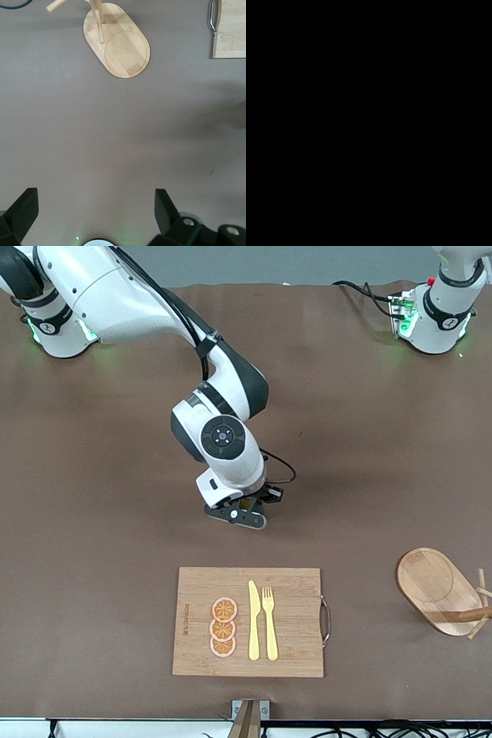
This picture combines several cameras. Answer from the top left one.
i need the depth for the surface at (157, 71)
0.594 m
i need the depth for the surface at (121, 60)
0.574 m
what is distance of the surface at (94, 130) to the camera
0.622 m
